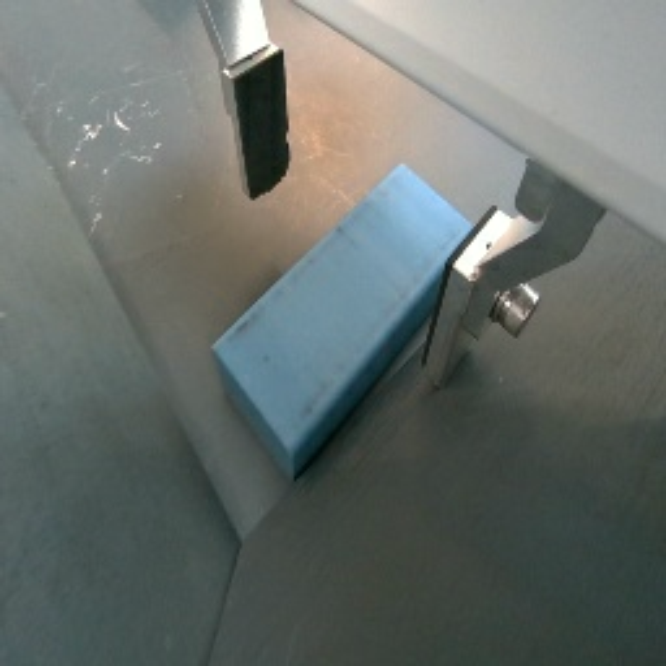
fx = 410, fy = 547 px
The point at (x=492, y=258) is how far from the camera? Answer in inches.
Maybe 4 in.
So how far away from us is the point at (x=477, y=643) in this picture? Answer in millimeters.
Maybe 65 mm.
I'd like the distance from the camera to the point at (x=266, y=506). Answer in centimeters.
The camera is 14 cm from the point at (x=266, y=506).
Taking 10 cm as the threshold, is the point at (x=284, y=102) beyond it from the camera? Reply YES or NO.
YES
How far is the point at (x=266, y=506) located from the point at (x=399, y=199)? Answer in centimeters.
Around 10 cm.
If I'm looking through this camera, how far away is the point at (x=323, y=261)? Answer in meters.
0.15 m.
